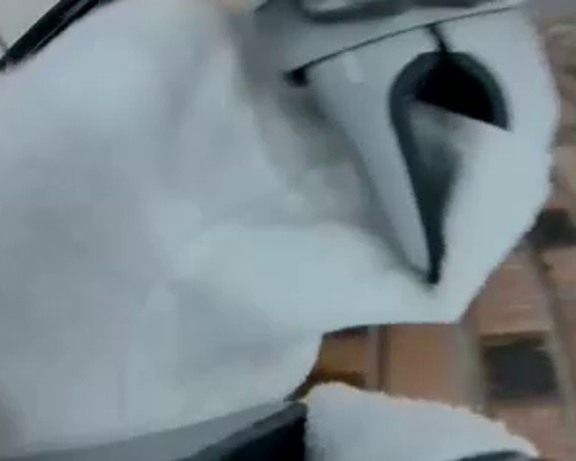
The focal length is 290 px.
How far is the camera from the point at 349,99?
116mm

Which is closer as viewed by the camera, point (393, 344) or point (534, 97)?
point (534, 97)

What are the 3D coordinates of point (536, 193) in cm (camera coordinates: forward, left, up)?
(10.5, -11.1, 1.9)

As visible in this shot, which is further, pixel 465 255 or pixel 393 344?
pixel 393 344

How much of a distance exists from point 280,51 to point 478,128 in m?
0.091

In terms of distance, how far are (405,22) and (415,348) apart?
7.30 inches

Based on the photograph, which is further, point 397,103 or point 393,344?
point 393,344

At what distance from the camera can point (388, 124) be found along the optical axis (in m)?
0.116

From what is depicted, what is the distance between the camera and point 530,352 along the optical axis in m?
0.134

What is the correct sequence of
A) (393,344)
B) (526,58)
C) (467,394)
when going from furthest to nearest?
1. (393,344)
2. (467,394)
3. (526,58)

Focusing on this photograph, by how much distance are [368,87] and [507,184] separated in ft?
0.240

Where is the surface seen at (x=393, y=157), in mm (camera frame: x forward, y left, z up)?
(119, -45, 32)

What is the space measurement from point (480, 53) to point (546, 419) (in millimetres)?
189

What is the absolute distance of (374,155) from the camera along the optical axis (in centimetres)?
12.0

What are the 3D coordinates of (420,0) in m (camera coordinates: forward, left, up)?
(0.100, -0.053, 0.099)

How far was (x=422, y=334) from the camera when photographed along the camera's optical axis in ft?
0.586

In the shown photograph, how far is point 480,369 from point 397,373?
0.174ft

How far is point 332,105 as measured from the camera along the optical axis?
0.388 feet

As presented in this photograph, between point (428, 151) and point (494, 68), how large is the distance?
0.155 ft

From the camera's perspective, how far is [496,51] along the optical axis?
0.098 metres

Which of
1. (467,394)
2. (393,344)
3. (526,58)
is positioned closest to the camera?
(526,58)

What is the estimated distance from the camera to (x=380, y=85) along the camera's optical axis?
112mm

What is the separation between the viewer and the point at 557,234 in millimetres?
179
